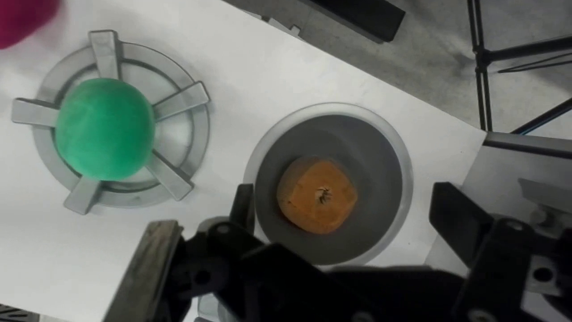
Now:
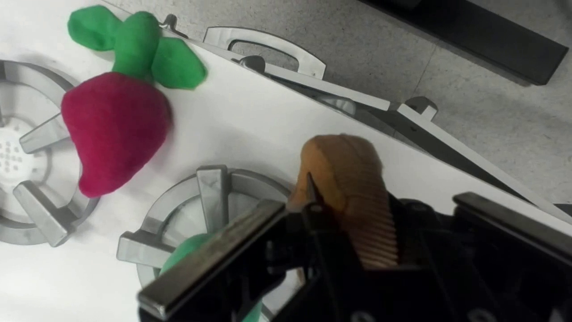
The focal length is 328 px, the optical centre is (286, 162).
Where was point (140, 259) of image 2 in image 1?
[37, 122]
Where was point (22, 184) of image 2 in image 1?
out of view
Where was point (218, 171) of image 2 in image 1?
[110, 33]
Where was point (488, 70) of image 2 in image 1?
[352, 29]
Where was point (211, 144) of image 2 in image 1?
[101, 23]
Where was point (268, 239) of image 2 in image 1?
on the gripper
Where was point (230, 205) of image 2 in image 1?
[124, 72]
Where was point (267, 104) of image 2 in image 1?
out of view
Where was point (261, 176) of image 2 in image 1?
[151, 47]
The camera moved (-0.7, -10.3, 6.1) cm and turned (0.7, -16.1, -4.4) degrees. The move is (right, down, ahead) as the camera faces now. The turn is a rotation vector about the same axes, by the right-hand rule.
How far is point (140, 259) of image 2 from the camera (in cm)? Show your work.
Match in image 1: (37, 122)
Lens distortion: small
Corrected for the turn = (37, 122) rotated by (-0.7, 16.1, 4.4) degrees = (162, 119)
Parallax in y = 119 - 259 = -140 px
Pixels from centre = 119 - 162 = -43 px
Depth = (focal length * move down - pixels from centre * move ahead) / parallax = (328 * (-10.3) - (-43) * 6.1) / (-140) = (-3378.4 - (-262.3)) / (-140) = -3116.1 / (-140) = 22.3 cm
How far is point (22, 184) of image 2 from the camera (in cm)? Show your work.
Match in image 1: out of view, so can't triangulate
Estimated depth ~ 22.2 cm
